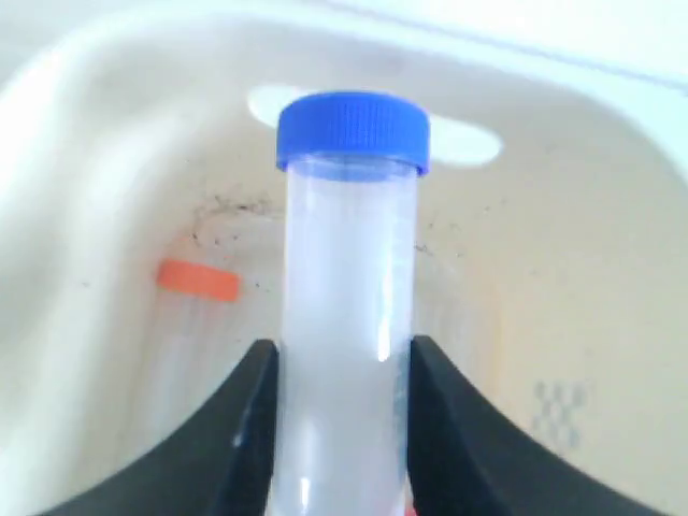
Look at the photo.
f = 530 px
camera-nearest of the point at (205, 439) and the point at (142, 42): point at (205, 439)
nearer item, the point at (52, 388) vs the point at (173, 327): point at (52, 388)
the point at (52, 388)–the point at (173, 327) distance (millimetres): 62
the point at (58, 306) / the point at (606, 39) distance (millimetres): 273
